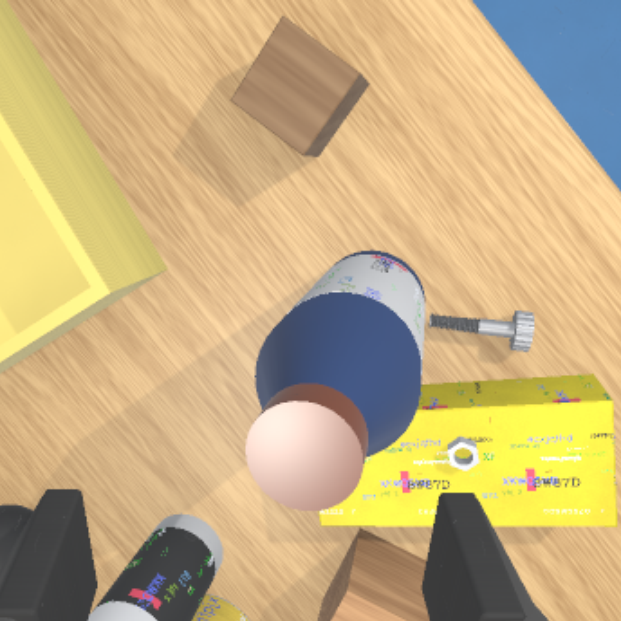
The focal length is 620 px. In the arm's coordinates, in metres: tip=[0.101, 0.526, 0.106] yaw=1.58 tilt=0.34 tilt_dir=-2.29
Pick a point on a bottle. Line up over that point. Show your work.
Bottle: at (347, 360)
Spot straight below the gripper: (300, 453)
Error right in the image: about 0.007 m
Error up in the image: about 0.016 m
Image right, in the arm's axes = (cos(yaw), sin(yaw)) = (cos(1.58), sin(1.58)) = (-0.009, 1.000)
Image up, in the arm's axes = (-sin(yaw), cos(yaw)) = (-1.000, -0.009)
Move = error right * image right + error up * image up = 0.007 * (-0.009, 1.000) + 0.016 * (-1.000, -0.009) = (-0.016, 0.007) m
Goal = tip + move = (0.101, 0.526) + (-0.016, 0.007) = (0.085, 0.533) m
Distance to move = sqrt((-0.016)^2 + 0.007^2) = 0.017 m
Lined up before moving (within 0.02 m)? 0.017 < 0.02, so yes
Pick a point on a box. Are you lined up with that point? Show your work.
Box: at (519, 457)
Spot straight below the gripper: (300, 453)
Error right in the image: about 0.075 m
Error up in the image: about -0.060 m
Image right, in the arm's axes = (cos(yaw), sin(yaw)) = (cos(1.58), sin(1.58)) = (-0.009, 1.000)
Image up, in the arm's axes = (-sin(yaw), cos(yaw)) = (-1.000, -0.009)
Move = error right * image right + error up * image up = 0.075 * (-0.009, 1.000) + (-0.060) * (-1.000, -0.009) = (0.059, 0.076) m
Goal = tip + move = (0.101, 0.526) + (0.059, 0.076) = (0.160, 0.602) m
Distance to move = sqrt(0.059^2 + 0.076^2) = 0.096 m
Lined up (within 0.02 m)? 0.096 >= 0.02, so no
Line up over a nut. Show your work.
Nut: at (470, 459)
Spot straight below the gripper: (300, 453)
Error right in the image: about 0.053 m
Error up in the image: about -0.062 m
Image right, in the arm's axes = (cos(yaw), sin(yaw)) = (cos(1.58), sin(1.58)) = (-0.009, 1.000)
Image up, in the arm's axes = (-sin(yaw), cos(yaw)) = (-1.000, -0.009)
Move = error right * image right + error up * image up = 0.053 * (-0.009, 1.000) + (-0.062) * (-1.000, -0.009) = (0.062, 0.054) m
Goal = tip + move = (0.101, 0.526) + (0.062, 0.054) = (0.163, 0.580) m
Distance to move = sqrt(0.062^2 + 0.054^2) = 0.082 m
Lined up before moving (within 0.02 m)? 0.082 >= 0.02, so no
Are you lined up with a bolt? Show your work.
Bolt: at (493, 327)
Spot straight below the gripper: (300, 453)
Error right in the image: about 0.060 m
Error up in the image: about -0.006 m (as if seen from straight overhead; perspective puts the point's pixel above the landing spot)
Image right, in the arm's axes = (cos(yaw), sin(yaw)) = (cos(1.58), sin(1.58)) = (-0.009, 1.000)
Image up, in the arm's axes = (-sin(yaw), cos(yaw)) = (-1.000, -0.009)
Move = error right * image right + error up * image up = 0.060 * (-0.009, 1.000) + (-0.006) * (-1.000, -0.009) = (0.005, 0.060) m
Goal = tip + move = (0.101, 0.526) + (0.005, 0.060) = (0.106, 0.586) m
Distance to move = sqrt(0.005^2 + 0.060^2) = 0.060 m
Lined up (within 0.02 m)? 0.060 >= 0.02, so no
